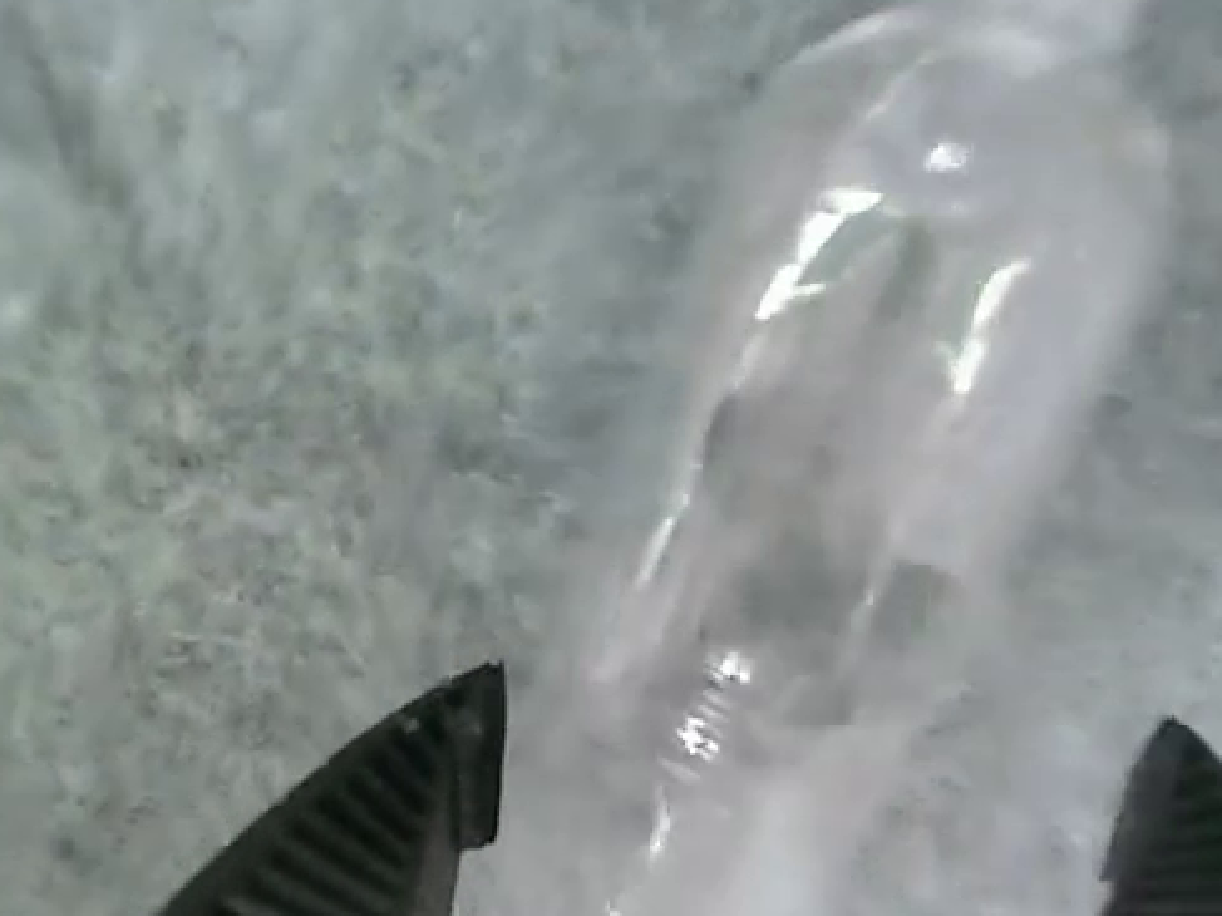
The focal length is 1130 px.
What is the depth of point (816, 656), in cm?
14.9
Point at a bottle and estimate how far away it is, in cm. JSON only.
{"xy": [914, 304], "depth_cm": 13.2}
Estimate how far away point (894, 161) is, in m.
0.126
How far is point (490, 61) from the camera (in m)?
0.120
